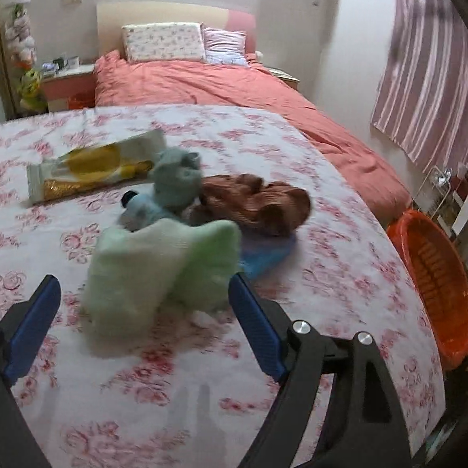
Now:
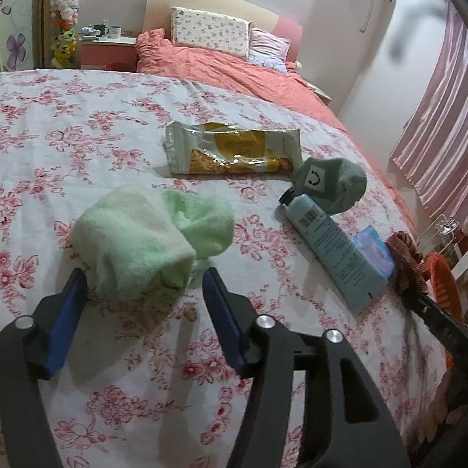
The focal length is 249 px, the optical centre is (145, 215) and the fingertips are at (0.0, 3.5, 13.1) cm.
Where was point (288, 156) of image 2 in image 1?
[148, 159]
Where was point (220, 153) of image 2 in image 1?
[73, 175]
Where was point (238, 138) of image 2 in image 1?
[91, 157]
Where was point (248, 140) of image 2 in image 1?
[101, 155]
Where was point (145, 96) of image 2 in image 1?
[41, 137]
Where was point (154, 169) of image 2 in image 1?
[20, 203]
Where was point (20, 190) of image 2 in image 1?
out of view
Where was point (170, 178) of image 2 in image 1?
[30, 208]
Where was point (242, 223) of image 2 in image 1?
[78, 233]
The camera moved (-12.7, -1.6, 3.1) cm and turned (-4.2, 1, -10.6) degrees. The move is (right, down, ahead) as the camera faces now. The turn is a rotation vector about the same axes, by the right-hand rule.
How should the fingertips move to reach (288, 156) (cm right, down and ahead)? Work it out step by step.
Match in image 1: (148, 159)
Lens distortion: too large to triangulate
Depth by eye ≈ 20.6 cm
Right of the camera ≈ 13.7 cm
Down from the camera ≈ -5.6 cm
From the fingertips = (right, down, depth) - fingertips = (13.7, -5.6, 20.6) - (0.0, 3.5, 13.1) = (13.7, -9.1, 7.5) cm
Is that point where the fingertips would close? no
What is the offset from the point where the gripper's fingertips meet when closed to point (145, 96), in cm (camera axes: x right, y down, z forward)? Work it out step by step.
Match in image 1: (41, 137)
Lens distortion: too large to triangulate
Depth by eye ≈ 27.3 cm
Right of the camera ≈ -0.1 cm
Down from the camera ≈ -14.2 cm
From the fingertips = (right, down, depth) - fingertips = (-0.1, -14.2, 27.3) - (0.0, 3.5, 13.1) = (-0.1, -17.7, 14.2) cm
Is that point where the fingertips would close? no
